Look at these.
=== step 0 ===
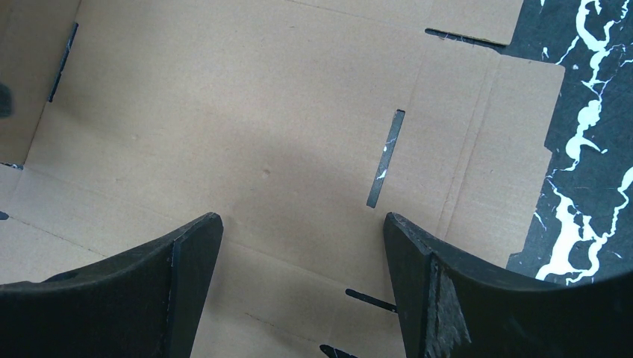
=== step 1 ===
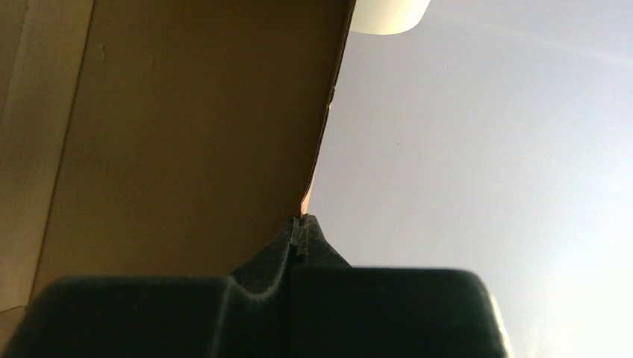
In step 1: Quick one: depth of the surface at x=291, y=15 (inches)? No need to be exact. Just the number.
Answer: 6
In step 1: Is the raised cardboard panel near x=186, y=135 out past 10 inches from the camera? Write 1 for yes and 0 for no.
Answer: 0
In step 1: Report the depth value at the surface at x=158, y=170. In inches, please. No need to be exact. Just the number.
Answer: 7
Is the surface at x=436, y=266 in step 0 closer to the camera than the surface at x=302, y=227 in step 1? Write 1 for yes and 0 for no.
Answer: 1
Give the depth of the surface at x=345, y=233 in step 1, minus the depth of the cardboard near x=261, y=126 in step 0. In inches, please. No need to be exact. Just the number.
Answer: 19
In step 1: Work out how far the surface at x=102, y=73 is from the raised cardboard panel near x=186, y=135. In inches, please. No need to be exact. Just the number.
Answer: 2
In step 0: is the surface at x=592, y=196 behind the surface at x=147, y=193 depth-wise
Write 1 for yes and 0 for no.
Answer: 0
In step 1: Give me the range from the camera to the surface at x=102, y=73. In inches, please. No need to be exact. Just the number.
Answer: 6
